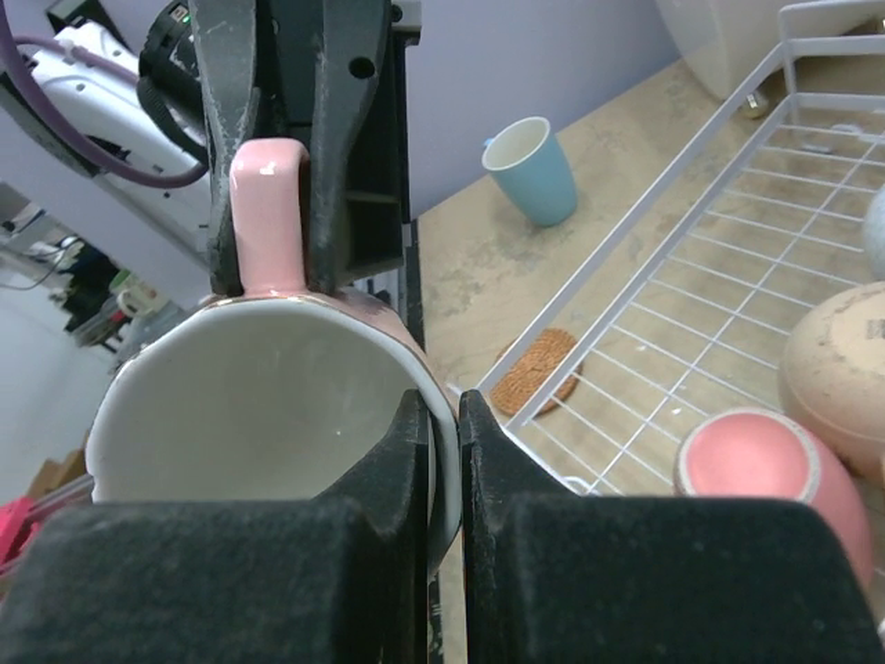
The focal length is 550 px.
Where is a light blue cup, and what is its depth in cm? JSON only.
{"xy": [523, 158], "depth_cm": 57.3}
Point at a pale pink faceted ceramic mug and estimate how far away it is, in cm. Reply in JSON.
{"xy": [271, 390], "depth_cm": 16.1}
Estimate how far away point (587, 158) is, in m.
0.69
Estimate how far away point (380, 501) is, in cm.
7.5
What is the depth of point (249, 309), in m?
0.12
